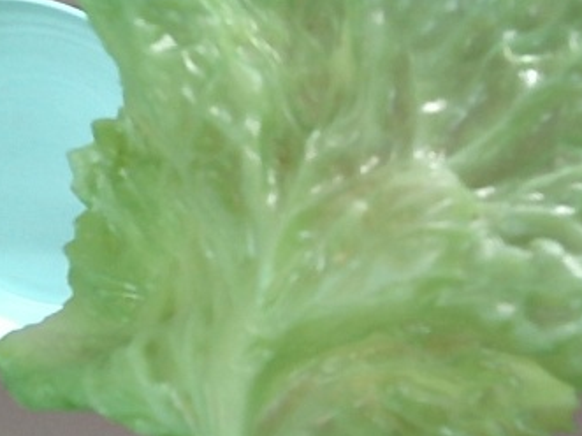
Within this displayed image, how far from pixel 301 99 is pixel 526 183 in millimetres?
31

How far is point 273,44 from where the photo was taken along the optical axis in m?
0.091

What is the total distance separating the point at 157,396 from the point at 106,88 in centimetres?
29.2

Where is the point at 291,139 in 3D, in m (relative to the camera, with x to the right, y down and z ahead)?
(0.000, -0.010, 0.091)

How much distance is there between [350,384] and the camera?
0.310 ft

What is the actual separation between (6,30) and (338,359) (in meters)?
0.315

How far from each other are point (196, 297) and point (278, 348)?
1.4 centimetres

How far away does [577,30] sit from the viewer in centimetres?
8.7

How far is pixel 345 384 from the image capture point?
0.094 m

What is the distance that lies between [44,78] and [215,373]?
308mm

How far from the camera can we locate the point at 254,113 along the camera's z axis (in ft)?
0.294

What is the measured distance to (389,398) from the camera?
9.6 centimetres

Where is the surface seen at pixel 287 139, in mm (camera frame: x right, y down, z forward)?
(0, -10, 91)

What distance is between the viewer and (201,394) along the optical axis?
9.2 centimetres

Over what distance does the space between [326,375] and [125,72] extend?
1.93 inches

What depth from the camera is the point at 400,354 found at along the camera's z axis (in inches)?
3.64

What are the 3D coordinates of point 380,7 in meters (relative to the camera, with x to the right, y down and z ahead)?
(0.012, -0.027, 0.089)

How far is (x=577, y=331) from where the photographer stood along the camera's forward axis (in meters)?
0.084
